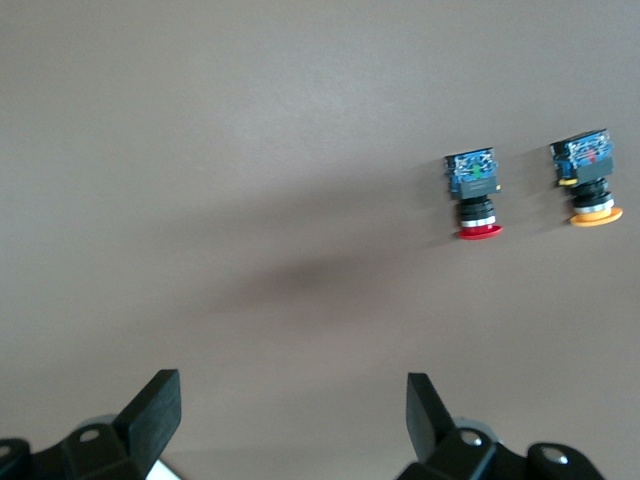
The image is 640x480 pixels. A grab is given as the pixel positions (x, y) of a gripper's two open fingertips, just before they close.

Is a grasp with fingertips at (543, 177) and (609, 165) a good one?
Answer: Yes

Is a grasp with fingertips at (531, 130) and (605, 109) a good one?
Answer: No

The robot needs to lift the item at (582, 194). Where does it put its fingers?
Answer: [[553, 135], [572, 228]]

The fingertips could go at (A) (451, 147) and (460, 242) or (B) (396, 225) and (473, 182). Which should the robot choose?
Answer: A

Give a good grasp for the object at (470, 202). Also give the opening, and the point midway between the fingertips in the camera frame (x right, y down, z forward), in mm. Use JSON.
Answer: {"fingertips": [[440, 200], [501, 185]], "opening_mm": 57, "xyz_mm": [136, -44, 354]}

